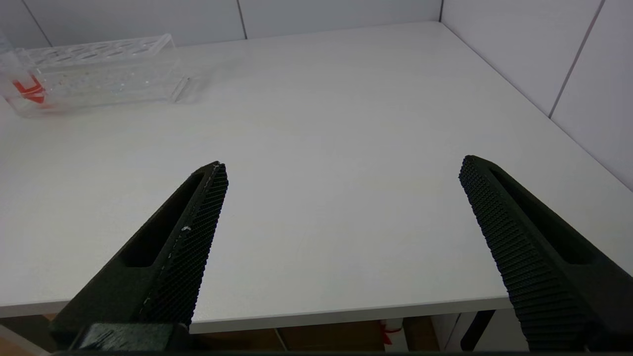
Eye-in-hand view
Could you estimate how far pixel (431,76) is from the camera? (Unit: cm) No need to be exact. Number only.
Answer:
52
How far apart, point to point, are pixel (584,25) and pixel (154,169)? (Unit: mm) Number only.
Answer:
504
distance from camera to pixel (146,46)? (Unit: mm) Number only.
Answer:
509
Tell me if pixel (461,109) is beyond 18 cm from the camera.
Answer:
yes
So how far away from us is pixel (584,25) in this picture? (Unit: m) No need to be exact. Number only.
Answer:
0.34
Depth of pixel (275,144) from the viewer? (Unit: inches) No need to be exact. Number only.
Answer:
16
